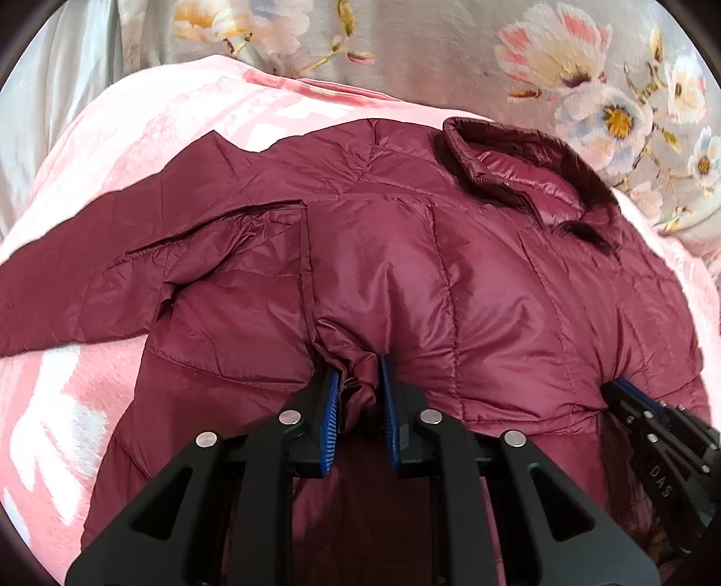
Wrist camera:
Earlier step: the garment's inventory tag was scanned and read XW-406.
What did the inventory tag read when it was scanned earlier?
The inventory tag read XW-406.
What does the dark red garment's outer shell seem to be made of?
It seems to be made of a thin, shiny synthetic fabric such as nylon.
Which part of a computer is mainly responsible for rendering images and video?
The graphics processor (GPU)
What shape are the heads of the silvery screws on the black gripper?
The screw heads are round.
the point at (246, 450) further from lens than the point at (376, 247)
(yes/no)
no
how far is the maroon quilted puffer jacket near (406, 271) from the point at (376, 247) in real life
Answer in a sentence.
I get 0.7 in.
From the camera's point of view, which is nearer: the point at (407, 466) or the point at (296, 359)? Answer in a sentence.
I'd say the point at (407, 466).
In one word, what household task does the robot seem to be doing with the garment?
Folding
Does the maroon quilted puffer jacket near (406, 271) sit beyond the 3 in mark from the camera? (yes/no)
yes
